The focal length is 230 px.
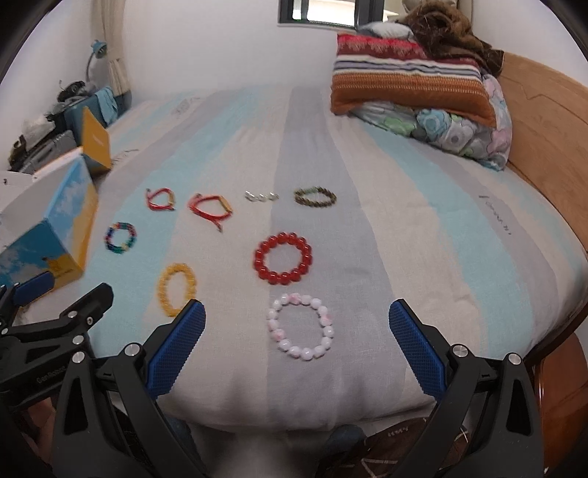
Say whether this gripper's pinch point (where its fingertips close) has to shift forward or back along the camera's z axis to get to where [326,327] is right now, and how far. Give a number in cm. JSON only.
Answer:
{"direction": "forward", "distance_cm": 8.7}

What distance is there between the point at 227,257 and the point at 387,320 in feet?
0.685

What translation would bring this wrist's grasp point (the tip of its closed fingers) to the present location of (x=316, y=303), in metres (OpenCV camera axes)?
(0.016, 0.032, 0.108)

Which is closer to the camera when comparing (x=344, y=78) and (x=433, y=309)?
(x=433, y=309)

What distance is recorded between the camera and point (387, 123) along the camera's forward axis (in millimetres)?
759

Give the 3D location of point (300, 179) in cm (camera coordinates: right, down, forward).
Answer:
(0.0, -11.2, 41.6)

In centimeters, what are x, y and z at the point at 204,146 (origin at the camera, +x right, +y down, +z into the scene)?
(-26.1, -25.1, 53.9)

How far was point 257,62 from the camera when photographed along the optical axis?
3.122ft

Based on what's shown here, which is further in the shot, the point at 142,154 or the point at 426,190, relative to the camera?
the point at 142,154

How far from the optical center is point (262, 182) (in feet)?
1.319

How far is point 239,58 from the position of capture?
922 mm

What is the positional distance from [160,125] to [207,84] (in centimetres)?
49.6

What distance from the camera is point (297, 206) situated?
35.6cm

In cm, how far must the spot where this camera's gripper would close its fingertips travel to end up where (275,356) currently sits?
10.8

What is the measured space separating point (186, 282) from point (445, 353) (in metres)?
0.265

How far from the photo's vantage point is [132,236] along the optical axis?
0.288m

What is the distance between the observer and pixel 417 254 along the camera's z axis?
0.981 ft

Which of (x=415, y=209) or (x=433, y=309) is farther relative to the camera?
(x=415, y=209)

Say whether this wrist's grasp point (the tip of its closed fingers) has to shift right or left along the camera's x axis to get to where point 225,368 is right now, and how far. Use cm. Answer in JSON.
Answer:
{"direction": "left", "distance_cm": 7.5}

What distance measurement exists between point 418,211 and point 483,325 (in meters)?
0.230

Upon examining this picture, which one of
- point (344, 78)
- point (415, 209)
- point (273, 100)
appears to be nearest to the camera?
point (415, 209)

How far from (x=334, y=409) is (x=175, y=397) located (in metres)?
0.161

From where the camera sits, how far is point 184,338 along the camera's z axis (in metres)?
0.081

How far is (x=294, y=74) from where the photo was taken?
1012mm

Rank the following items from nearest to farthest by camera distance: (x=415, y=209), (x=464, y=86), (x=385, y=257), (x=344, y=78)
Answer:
(x=385, y=257), (x=415, y=209), (x=464, y=86), (x=344, y=78)

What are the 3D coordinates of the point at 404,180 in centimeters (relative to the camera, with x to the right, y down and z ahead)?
(23.1, -13.0, 45.2)
